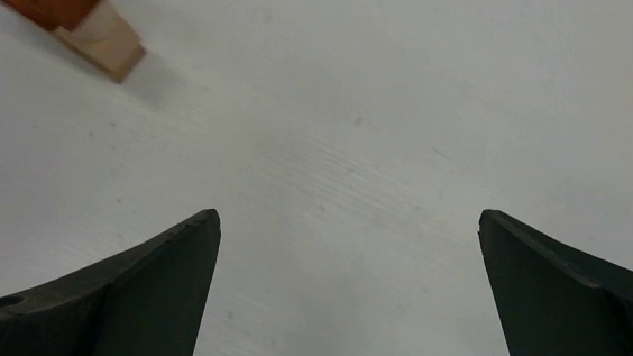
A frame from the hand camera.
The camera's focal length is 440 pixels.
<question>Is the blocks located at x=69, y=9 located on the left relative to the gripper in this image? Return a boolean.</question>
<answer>True</answer>
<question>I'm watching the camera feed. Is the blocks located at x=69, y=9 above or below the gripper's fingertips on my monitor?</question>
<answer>Above</answer>
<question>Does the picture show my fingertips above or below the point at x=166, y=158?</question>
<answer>Below</answer>
